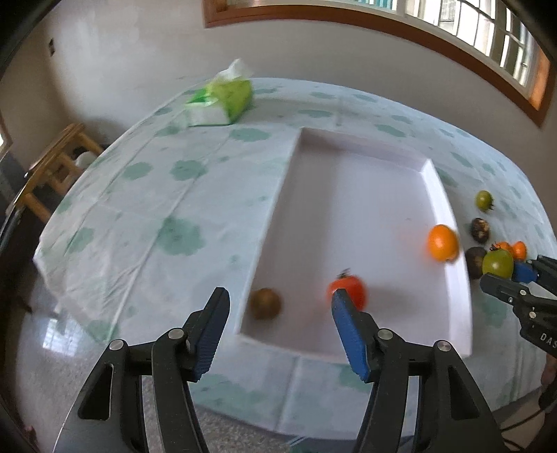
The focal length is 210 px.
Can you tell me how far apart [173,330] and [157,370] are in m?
0.022

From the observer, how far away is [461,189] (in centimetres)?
26.9

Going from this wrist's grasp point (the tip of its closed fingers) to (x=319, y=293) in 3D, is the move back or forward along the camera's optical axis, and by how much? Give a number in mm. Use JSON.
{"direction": "forward", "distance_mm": 51}

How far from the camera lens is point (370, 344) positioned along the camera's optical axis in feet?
0.227

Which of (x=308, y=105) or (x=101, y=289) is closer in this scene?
(x=101, y=289)

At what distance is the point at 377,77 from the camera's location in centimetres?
57.0

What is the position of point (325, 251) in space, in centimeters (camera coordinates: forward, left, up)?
(20.5, -4.5, -1.5)

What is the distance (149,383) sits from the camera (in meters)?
0.129

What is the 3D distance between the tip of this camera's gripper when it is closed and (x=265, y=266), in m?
0.064

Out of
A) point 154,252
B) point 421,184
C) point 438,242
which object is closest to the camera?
point 438,242

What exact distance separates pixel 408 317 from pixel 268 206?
18.9 centimetres

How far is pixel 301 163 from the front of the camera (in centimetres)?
27.9

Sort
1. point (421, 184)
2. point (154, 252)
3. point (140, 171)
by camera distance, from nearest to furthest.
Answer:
1. point (154, 252)
2. point (421, 184)
3. point (140, 171)

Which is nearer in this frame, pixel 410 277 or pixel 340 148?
pixel 410 277

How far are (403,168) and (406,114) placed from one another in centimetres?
29.1

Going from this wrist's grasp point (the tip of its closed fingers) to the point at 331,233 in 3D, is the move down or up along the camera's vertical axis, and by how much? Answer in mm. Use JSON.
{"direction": "up", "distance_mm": 37}

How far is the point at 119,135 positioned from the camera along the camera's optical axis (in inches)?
47.56

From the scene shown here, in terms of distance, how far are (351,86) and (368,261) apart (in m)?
0.765

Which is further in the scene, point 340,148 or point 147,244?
point 340,148

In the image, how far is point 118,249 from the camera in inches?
8.26

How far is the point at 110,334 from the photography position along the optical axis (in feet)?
0.504

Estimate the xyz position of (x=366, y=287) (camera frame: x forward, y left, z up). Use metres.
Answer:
(0.183, -0.081, -0.048)

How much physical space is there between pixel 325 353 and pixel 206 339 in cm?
11.4

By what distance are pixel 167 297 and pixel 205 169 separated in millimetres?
183

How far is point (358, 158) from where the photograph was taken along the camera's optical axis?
29.0 cm

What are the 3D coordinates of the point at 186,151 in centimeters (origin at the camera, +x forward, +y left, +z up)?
(31.1, 15.4, 14.0)

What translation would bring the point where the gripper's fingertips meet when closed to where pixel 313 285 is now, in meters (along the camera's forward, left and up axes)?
(0.056, -0.031, -0.009)
